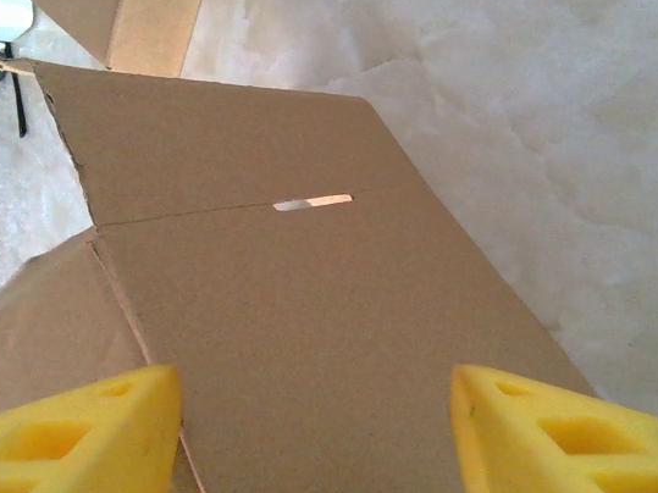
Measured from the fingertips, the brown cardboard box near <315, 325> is 3.1 cm away.
